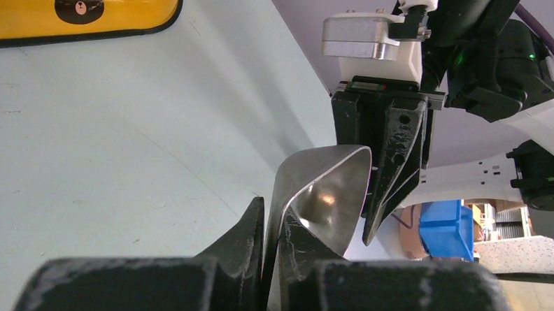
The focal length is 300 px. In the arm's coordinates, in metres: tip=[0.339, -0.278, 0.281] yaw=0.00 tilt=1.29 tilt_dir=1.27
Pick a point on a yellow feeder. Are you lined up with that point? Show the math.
Yellow feeder: pixel (17, 22)
Spot straight below the gripper: (98, 232)
Offset right in the image ≈ -0.108 m
Offset up in the image ≈ 0.196 m
Image right, in the arm's axes = (cos(yaw), sin(yaw)) = (cos(0.00), sin(0.00)) = (1.000, 0.000)
Image up, in the arm's axes = (-sin(yaw), cos(yaw)) = (0.000, 1.000)
Move = offset right × image right + offset up × image up = -0.108 × (1.000, 0.000) + 0.196 × (0.000, 1.000) = (-0.108, 0.196) m
Goal = tip + move = (0.339, -0.278) + (-0.108, 0.196) = (0.231, -0.082) m
Distance to move = √((-0.108)² + 0.196²) = 0.224 m
Lined up (within 0.02 m)? 0.224 ≥ 0.02, so no
